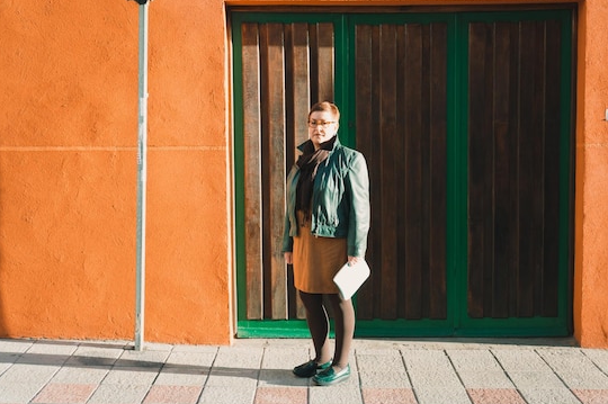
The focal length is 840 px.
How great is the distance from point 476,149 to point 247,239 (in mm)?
1885

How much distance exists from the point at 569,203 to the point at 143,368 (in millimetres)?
3352

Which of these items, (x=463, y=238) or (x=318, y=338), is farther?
(x=463, y=238)

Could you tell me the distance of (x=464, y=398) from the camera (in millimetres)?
5098

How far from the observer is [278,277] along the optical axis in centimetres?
653

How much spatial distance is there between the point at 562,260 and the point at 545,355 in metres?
0.80

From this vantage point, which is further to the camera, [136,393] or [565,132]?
[565,132]

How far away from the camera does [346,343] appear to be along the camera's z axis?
534cm

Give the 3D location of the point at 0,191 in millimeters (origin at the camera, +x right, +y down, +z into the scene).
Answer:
(-2254, -76, 6266)

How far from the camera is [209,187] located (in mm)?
6218

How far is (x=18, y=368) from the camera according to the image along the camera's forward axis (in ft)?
18.6

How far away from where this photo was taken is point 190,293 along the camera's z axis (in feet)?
20.6

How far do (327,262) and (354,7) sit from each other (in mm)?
2127

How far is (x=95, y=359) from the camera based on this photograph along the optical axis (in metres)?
5.88

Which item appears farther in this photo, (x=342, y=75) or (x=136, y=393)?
(x=342, y=75)

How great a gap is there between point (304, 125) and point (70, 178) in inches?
70.5

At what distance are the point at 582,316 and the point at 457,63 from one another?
6.90ft

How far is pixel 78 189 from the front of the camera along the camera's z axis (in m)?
6.24

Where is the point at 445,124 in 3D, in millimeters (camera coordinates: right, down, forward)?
(1077, -592, 6384)

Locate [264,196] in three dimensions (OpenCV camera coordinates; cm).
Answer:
(-31, -4, 647)

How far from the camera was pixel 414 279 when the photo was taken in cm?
651
